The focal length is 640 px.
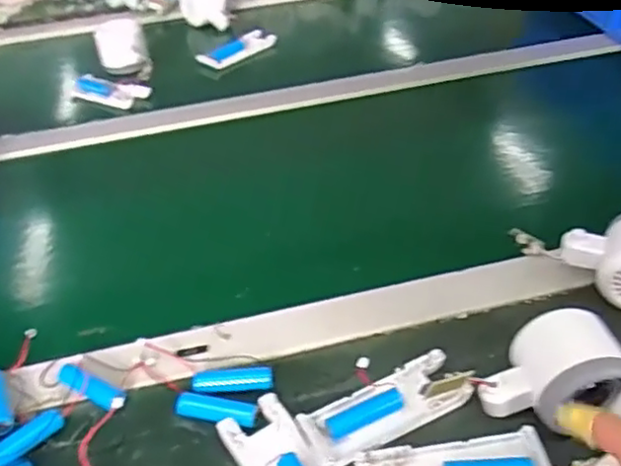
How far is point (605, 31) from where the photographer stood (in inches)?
29.86

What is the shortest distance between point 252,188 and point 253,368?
1.510ft

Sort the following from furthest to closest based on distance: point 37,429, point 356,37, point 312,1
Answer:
point 356,37 → point 312,1 → point 37,429

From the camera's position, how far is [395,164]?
892mm

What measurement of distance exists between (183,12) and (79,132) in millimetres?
299

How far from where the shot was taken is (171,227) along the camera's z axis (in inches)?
32.94

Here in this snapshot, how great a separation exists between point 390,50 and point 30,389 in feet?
2.89

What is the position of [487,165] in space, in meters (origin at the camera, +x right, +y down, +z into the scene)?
(0.242, -0.093, 0.883)

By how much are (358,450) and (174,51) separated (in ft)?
2.47

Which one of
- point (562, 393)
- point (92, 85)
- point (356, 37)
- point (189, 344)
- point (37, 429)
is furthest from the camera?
point (356, 37)

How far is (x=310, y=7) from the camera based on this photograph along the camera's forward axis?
102.2cm

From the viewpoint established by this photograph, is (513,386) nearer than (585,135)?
Yes

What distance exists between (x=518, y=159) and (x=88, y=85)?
0.56 m

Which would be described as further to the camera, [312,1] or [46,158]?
[312,1]

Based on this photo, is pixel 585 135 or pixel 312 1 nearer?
pixel 585 135

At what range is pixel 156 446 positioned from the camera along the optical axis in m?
0.40

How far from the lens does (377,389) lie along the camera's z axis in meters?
0.41

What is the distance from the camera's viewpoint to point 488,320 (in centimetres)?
46.2

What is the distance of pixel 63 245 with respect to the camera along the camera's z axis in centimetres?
75.9

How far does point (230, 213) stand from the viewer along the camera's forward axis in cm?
86.9

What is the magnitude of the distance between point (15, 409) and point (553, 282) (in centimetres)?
38.2

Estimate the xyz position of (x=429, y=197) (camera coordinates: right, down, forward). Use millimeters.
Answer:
(169, -50, 914)

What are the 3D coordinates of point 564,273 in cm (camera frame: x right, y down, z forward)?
(18.8, 3.0, 47.8)
